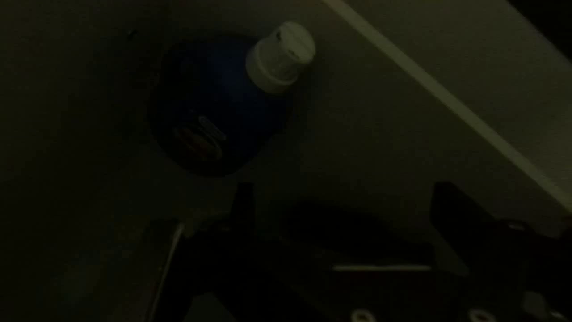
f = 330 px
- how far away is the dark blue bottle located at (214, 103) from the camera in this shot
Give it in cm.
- 16 centimeters
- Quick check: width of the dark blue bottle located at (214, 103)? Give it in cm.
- 8 centimeters
